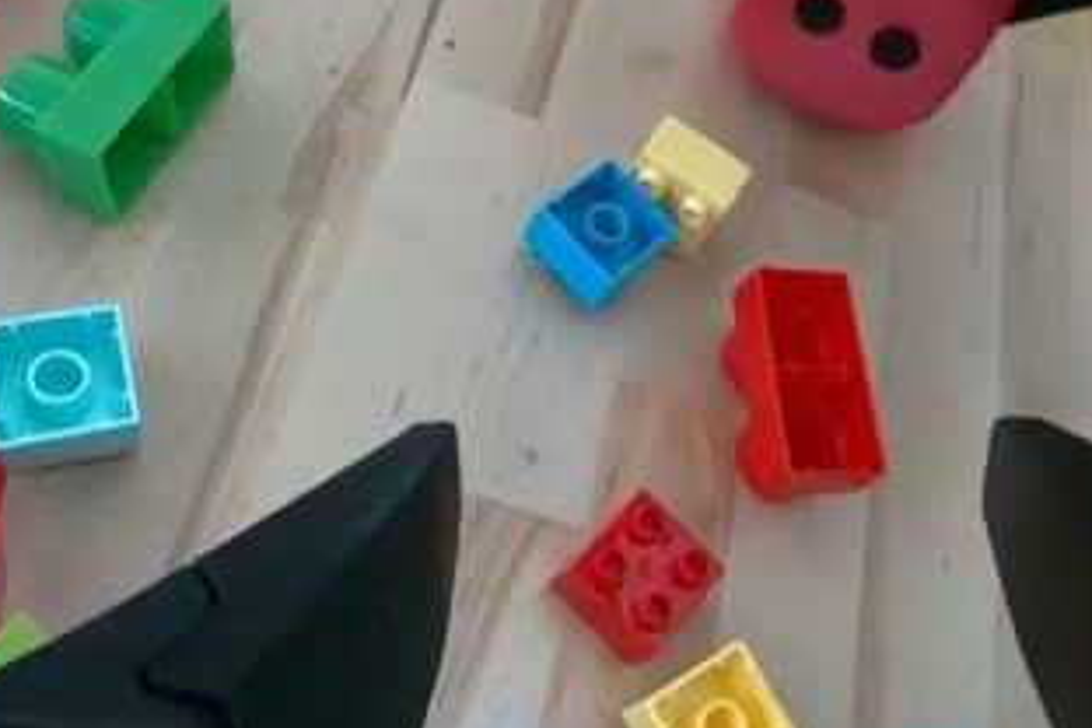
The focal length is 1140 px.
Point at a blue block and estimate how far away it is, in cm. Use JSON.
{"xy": [50, 358], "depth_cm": 26.9}
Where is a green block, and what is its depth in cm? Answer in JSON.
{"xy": [99, 110], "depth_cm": 29.0}
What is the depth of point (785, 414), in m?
0.322
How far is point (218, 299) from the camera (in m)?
0.312
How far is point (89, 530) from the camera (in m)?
0.274
